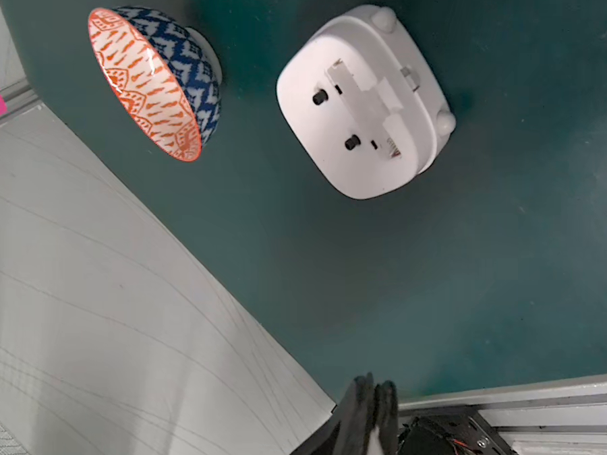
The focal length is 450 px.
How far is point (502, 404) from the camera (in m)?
0.40
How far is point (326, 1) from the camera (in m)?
0.27
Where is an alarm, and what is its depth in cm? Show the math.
Position in the image: (362, 100)
Endpoints: (300, 143), (428, 65)
Size in the image = sqrt((428 - 300)**2 + (143 - 65)**2) = 150 px
True size ~ 8.7 cm
Depth = focal length * true size / size in the image = 450 * 8.7 / 150 = 26.1 cm
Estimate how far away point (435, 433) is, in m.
0.49
